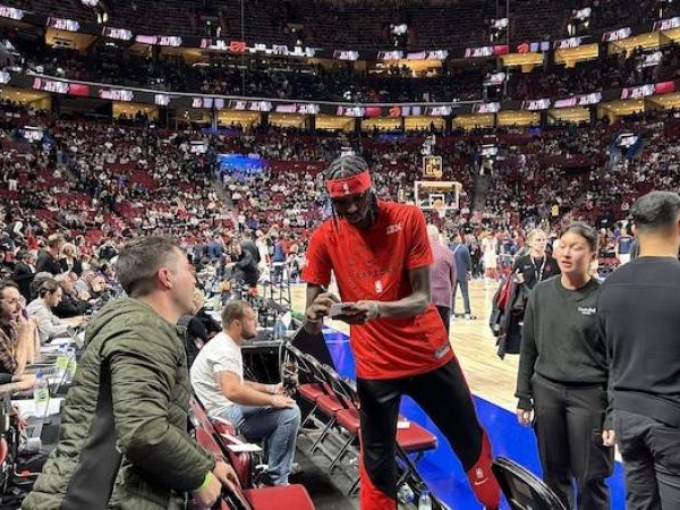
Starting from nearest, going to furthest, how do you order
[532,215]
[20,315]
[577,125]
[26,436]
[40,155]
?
[26,436] < [20,315] < [40,155] < [532,215] < [577,125]

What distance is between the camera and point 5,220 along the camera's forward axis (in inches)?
759

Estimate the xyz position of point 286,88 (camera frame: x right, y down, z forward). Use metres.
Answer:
(-3.17, -9.80, 38.83)

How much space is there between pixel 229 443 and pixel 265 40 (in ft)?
127

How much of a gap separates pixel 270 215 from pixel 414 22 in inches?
815

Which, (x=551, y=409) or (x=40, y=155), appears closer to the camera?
(x=551, y=409)

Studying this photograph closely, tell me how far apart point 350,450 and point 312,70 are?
128 feet

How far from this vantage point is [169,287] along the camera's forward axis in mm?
2242

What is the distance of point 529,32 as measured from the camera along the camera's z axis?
4090cm

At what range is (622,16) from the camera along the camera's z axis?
1486 inches

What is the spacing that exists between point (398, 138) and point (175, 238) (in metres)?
39.3

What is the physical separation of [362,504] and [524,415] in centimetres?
92

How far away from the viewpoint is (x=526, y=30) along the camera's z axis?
1616 inches

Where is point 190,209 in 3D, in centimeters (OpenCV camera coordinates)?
(-658, -203, 2919)

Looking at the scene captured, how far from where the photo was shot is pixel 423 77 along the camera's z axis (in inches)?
1682

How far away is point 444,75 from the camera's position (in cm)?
4279

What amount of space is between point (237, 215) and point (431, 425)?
2527 cm

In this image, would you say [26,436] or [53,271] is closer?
[26,436]

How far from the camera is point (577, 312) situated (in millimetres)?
3029

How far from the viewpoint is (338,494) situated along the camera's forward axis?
14.2 feet

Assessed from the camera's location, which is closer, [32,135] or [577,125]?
[32,135]

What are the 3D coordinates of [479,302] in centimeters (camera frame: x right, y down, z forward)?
(316, 106, 1477)

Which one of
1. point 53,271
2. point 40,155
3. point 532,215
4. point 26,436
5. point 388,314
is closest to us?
point 388,314
